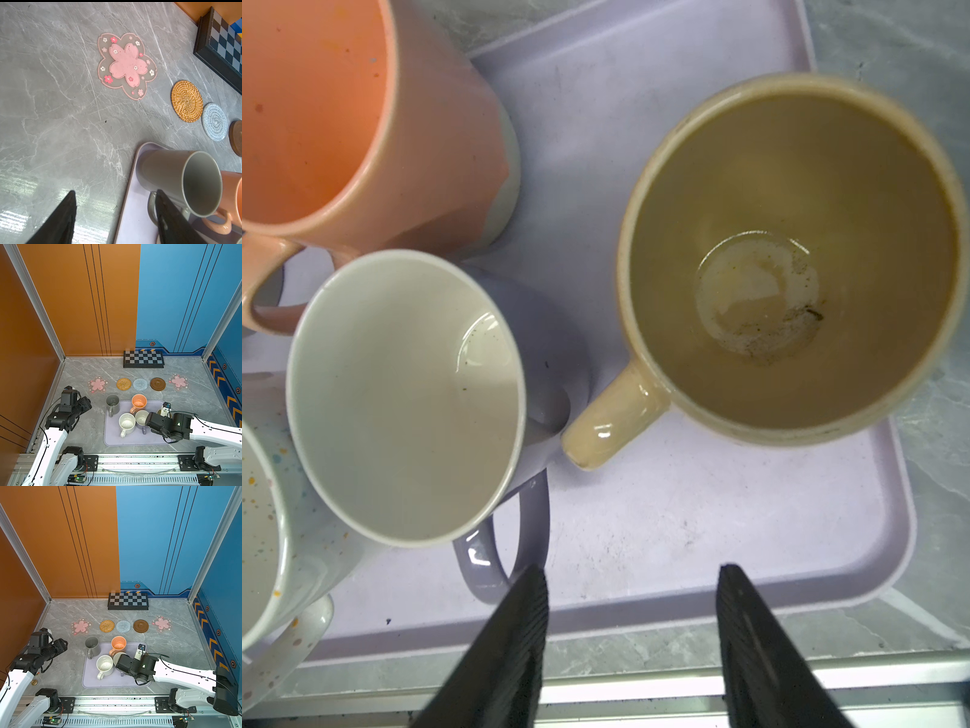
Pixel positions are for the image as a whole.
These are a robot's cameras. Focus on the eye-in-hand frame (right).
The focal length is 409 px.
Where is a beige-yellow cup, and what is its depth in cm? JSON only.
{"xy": [794, 252], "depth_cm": 17.8}
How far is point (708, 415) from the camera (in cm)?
10.7
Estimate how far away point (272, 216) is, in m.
0.139
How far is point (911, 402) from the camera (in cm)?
18.0
